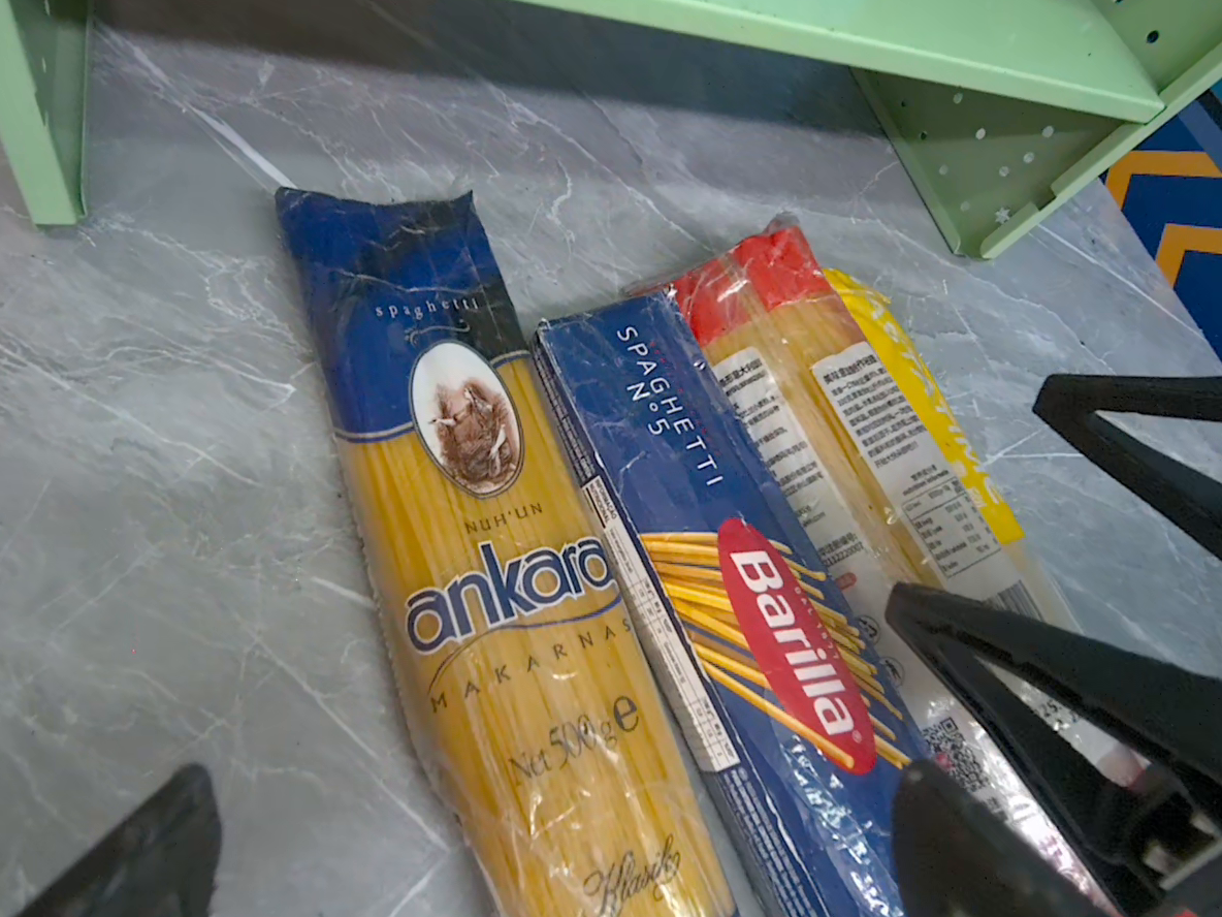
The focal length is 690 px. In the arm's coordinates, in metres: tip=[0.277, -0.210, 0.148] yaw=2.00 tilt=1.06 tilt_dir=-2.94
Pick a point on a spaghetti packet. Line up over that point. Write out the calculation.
Spaghetti packet: pixel (539, 727)
Spot straight below the gripper: (376, 837)
Gap right in the picture ≈ 0.036 m
Gap up in the picture ≈ 0.024 m
Picture right, in the arm's axes = (cos(yaw), sin(yaw)) = (cos(2.00), sin(2.00)) = (-0.416, 0.909)
Picture up, in the arm's axes = (-sin(yaw), cos(yaw)) = (-0.909, -0.416)
Move = gap right * picture right + gap up * picture up = 0.036 * (-0.416, 0.909) + 0.024 * (-0.909, -0.416) = (-0.037, 0.023) m
Goal = tip + move = (0.277, -0.210) + (-0.037, 0.023) = (0.240, -0.187) m
Distance to move = sqrt((-0.037)^2 + 0.023^2) = 0.044 m
Lined up before moving (within 0.02 m)? 0.044 >= 0.02, so no
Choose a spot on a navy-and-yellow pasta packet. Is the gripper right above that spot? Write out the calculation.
Navy-and-yellow pasta packet: pixel (801, 732)
Spot straight below the gripper: (376, 837)
Gap right in the picture ≈ 0.122 m
Gap up in the picture ≈ 0.026 m
Picture right, in the arm's axes = (cos(yaw), sin(yaw)) = (cos(2.00), sin(2.00)) = (-0.416, 0.909)
Picture up, in the arm's axes = (-sin(yaw), cos(yaw)) = (-0.909, -0.416)
Move = gap right * picture right + gap up * picture up = 0.122 * (-0.416, 0.909) + 0.026 * (-0.909, -0.416) = (-0.074, 0.100) m
Goal = tip + move = (0.277, -0.210) + (-0.074, 0.100) = (0.203, -0.110) m
Distance to move = sqrt((-0.074)^2 + 0.100^2) = 0.124 m
Lined up (within 0.02 m)? 0.124 >= 0.02, so no
